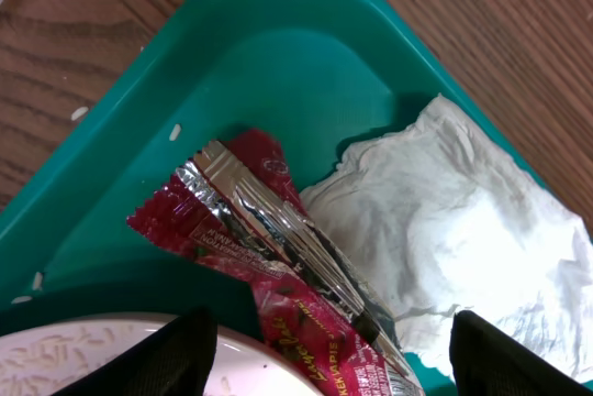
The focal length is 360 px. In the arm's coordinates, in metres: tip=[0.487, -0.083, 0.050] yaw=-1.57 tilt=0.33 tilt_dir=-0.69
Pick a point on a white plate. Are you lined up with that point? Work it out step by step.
White plate: at (37, 359)
Where the gripper would land: (324, 306)
Offset right in the image ≈ -0.094 m
Offset up in the image ≈ -0.027 m
Image right, in the arm's axes = (cos(yaw), sin(yaw)) = (cos(-1.57), sin(-1.57)) = (0.001, -1.000)
Image up, in the arm's axes = (-sin(yaw), cos(yaw)) = (1.000, 0.001)
Move = offset right × image right + offset up × image up = -0.094 × (0.001, -1.000) + (-0.027) × (1.000, 0.001) = (-0.027, 0.094) m
Target = tip + move = (0.487, -0.083) + (-0.027, 0.094) = (0.460, 0.011) m
Length of the move = √((-0.027)² + 0.094²) = 0.098 m
Lined up (within 0.02 m)? 0.098 ≥ 0.02, so no
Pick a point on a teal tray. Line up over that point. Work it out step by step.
Teal tray: at (315, 70)
Where the gripper would land: (324, 306)
Offset right in the image ≈ 0.003 m
Offset up in the image ≈ 0.072 m
Image right, in the arm's axes = (cos(yaw), sin(yaw)) = (cos(-1.57), sin(-1.57)) = (0.001, -1.000)
Image up, in the arm's axes = (-sin(yaw), cos(yaw)) = (1.000, 0.001)
Move = offset right × image right + offset up × image up = 0.003 × (0.001, -1.000) + 0.072 × (1.000, 0.001) = (0.072, -0.003) m
Target = tip + move = (0.487, -0.083) + (0.072, -0.003) = (0.559, -0.086) m
Length of the move = √(0.072² + (-0.003)²) = 0.072 m
Already lined up (within 0.02 m)? 0.072 ≥ 0.02, so no
